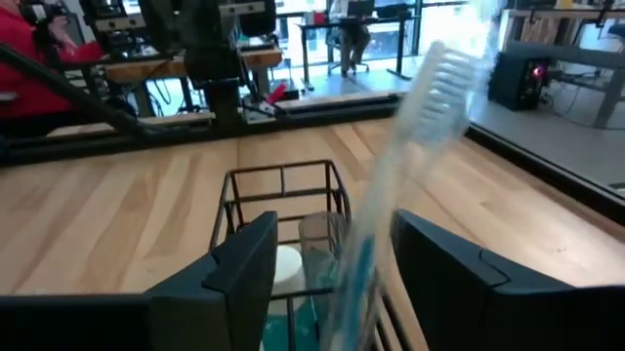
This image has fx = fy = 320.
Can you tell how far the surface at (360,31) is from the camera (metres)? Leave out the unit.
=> 3.78
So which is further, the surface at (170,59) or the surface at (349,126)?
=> surface at (170,59)
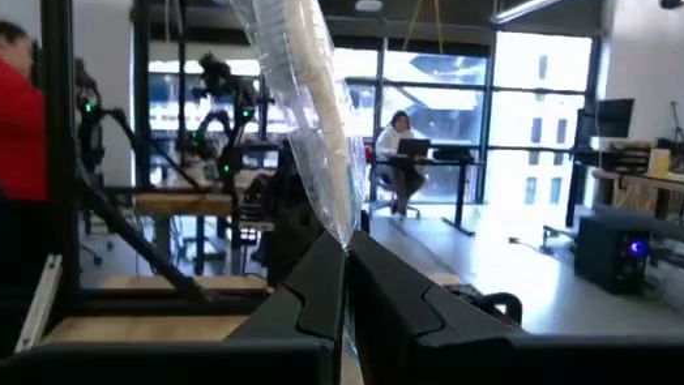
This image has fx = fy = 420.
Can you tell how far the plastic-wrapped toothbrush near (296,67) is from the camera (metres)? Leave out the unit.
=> 0.11
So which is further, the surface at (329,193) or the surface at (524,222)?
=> surface at (524,222)
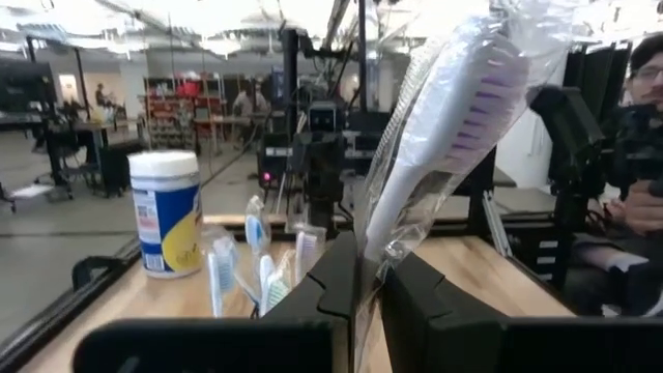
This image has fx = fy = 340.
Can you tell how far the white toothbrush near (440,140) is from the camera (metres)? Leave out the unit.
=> 0.08
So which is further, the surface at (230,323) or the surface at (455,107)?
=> surface at (455,107)
